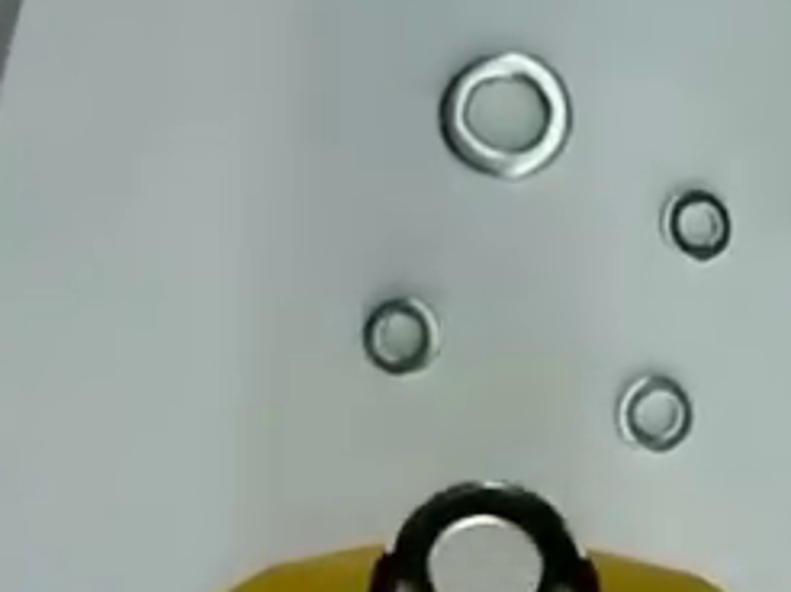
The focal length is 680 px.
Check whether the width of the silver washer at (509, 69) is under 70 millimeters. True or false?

true

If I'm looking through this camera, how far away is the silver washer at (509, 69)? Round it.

approximately 7 inches

